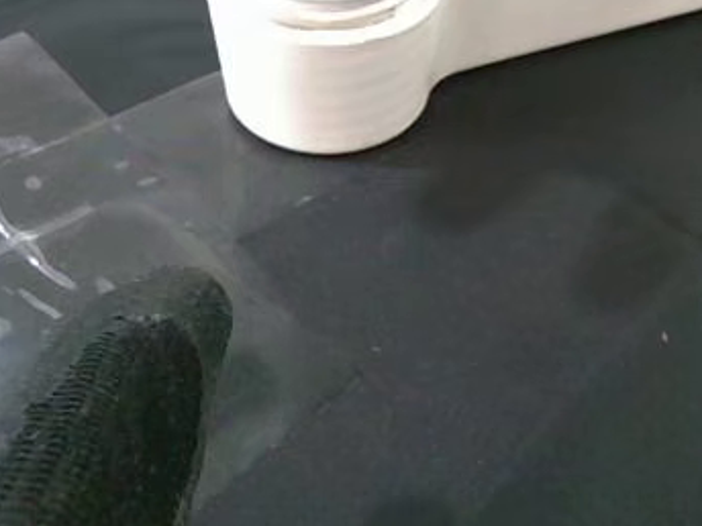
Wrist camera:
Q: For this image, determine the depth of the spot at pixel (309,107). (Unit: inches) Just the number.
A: 7.9
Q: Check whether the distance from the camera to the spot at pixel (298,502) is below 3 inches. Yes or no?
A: No
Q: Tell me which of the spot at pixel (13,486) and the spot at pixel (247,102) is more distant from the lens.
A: spot at pixel (247,102)
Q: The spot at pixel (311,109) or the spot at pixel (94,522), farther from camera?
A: spot at pixel (311,109)
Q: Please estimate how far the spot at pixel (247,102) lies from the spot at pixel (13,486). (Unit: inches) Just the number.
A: 6.1
